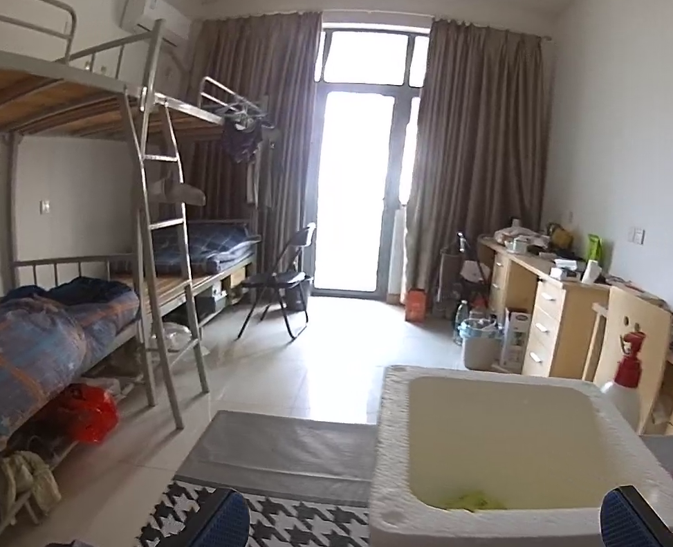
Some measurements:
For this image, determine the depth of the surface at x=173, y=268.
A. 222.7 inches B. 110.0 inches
B
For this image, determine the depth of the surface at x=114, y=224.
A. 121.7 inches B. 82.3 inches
A
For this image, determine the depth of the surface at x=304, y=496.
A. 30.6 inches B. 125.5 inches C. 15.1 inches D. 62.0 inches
C
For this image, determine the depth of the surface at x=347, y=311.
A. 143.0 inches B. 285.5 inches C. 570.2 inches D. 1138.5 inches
A
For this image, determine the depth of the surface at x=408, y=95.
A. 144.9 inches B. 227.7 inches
A
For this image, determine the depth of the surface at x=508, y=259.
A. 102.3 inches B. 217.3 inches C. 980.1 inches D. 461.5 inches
A
